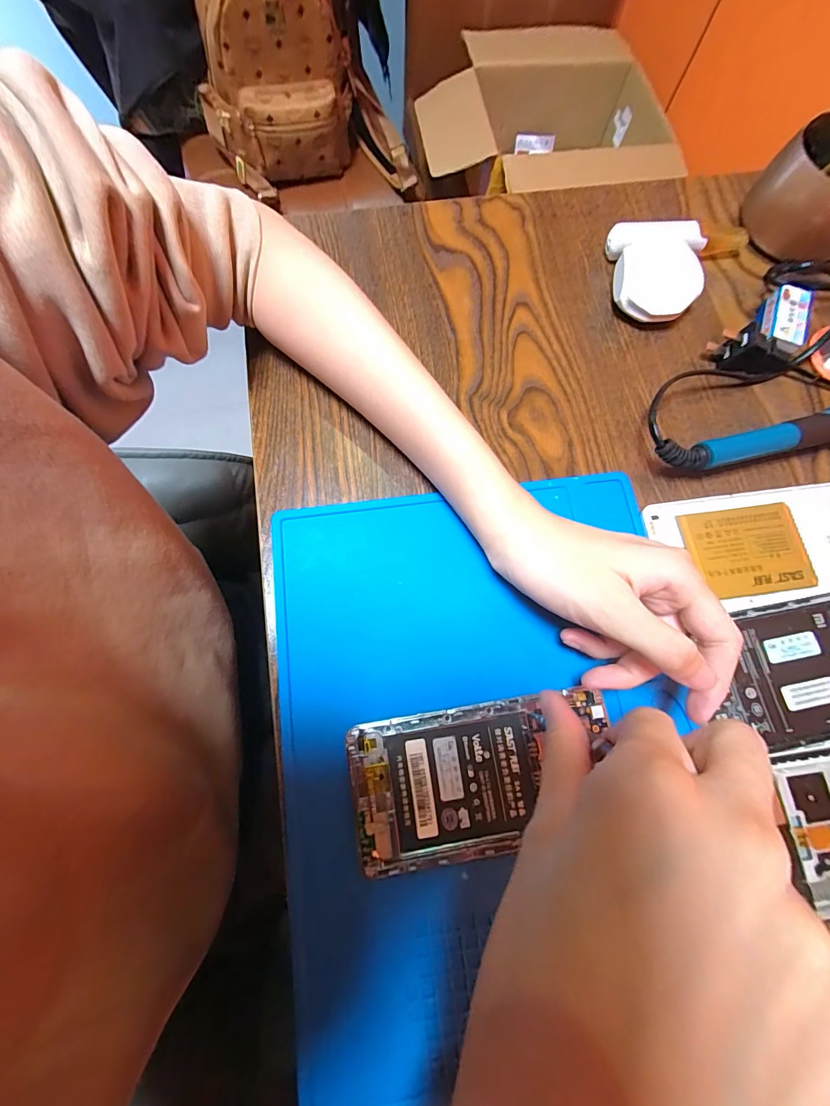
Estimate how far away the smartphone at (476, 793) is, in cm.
20.4
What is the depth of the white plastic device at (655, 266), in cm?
28.7
